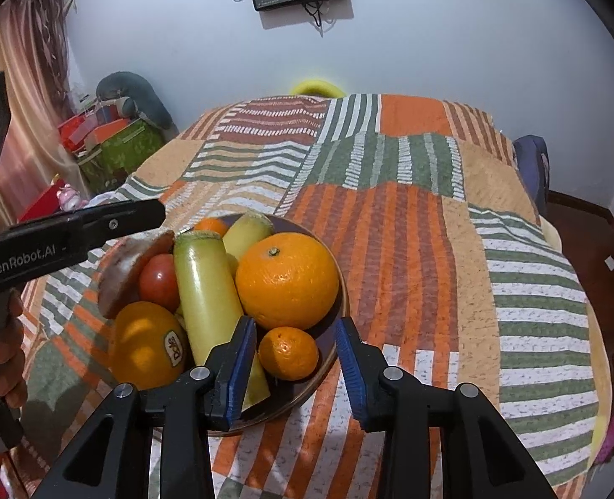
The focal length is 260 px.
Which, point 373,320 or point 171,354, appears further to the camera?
point 373,320

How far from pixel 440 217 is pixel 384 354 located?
159mm

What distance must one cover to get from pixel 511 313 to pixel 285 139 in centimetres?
37.7

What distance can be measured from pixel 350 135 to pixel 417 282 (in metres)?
0.264

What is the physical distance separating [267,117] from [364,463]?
1.684 ft

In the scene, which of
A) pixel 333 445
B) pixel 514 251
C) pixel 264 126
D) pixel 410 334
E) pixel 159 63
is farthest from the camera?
pixel 159 63

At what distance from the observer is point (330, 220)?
254 mm

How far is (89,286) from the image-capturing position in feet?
0.750

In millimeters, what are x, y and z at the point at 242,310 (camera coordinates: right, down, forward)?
(-37, 35, 145)

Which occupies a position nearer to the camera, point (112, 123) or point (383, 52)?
point (383, 52)

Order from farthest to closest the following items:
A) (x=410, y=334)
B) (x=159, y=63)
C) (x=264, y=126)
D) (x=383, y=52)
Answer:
(x=159, y=63) → (x=383, y=52) → (x=264, y=126) → (x=410, y=334)

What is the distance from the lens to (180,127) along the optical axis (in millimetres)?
1335

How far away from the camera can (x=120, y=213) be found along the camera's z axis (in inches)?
4.18

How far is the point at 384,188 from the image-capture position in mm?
261

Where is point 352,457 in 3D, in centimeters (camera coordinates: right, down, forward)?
(2.8, 11.9, 11.3)

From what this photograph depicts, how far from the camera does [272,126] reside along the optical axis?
426 millimetres

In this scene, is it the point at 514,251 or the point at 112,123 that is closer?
the point at 514,251

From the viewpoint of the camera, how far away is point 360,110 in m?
0.417

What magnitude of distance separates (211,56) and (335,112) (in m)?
1.068

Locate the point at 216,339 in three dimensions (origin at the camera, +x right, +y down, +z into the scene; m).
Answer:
(-0.047, 0.047, 0.124)

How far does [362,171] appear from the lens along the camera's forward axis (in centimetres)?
30.1

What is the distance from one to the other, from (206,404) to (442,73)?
1304mm

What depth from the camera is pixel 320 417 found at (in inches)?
5.08
